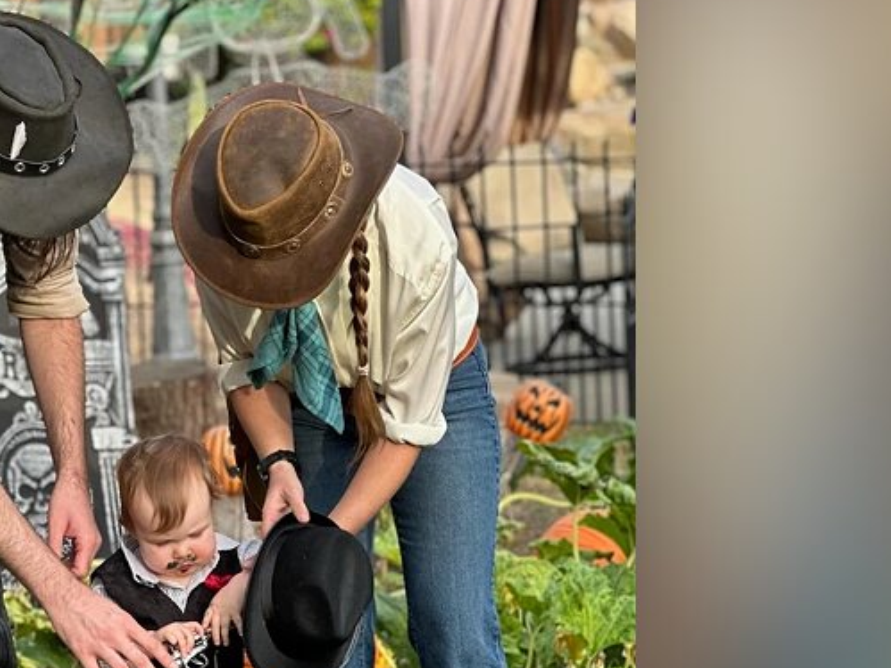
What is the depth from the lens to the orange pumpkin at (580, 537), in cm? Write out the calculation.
Opposite edges: (545, 529), (628, 557)
Real span across the line of sight ≈ 25.3 cm
Span in the image = sqrt((628 - 545)^2 + (557 - 529)^2) = 88 px
Focal length ≈ 2000 px
Distance = focal length * real span / span in the image = 2000 * 25.3 / 88 = 575.0 cm
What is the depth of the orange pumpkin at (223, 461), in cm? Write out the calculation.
Opposite edges: (213, 425), (230, 497)
Real span across the line of sight ≈ 23.6 cm
Span in the image = sqrt((230 - 213)^2 + (497 - 425)^2) = 74 px
Distance = focal length * real span / span in the image = 2000 * 23.6 / 74 = 637.8 cm
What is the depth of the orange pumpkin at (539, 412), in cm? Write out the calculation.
Opposite edges: (504, 410), (574, 410)
Real span across the line of sight ≈ 25.5 cm
Span in the image = 574 - 504 = 70 px
Distance = focal length * real span / span in the image = 2000 * 25.5 / 70 = 728.6 cm
